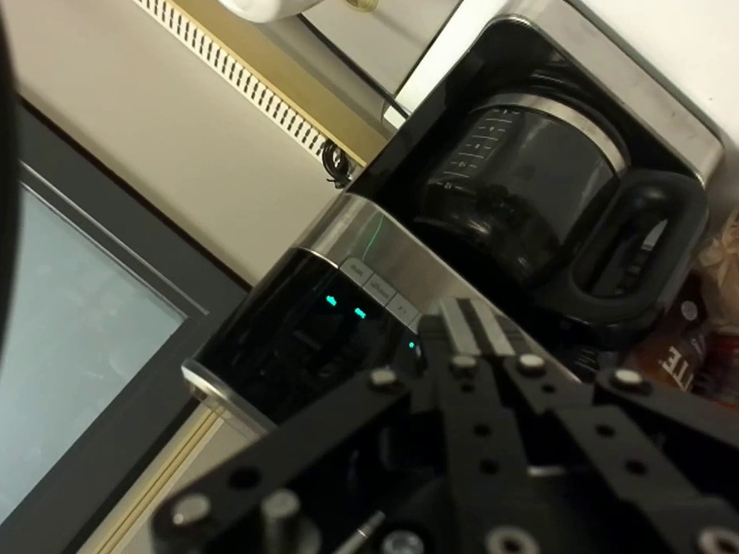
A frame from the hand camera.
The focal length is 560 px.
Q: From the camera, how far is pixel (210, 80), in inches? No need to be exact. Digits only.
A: 29
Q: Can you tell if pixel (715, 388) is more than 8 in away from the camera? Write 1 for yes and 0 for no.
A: 1
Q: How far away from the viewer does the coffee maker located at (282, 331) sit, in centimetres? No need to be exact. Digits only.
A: 29
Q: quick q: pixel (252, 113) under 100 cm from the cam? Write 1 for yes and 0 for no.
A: 1
